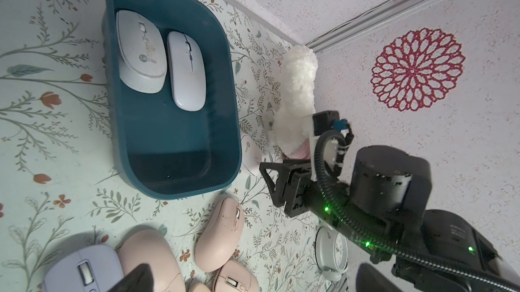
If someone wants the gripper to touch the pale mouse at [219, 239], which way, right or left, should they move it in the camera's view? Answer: left
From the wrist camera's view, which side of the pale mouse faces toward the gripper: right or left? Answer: right
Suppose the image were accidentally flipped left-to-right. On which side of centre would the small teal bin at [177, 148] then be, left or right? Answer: right
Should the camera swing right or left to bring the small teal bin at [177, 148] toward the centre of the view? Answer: left
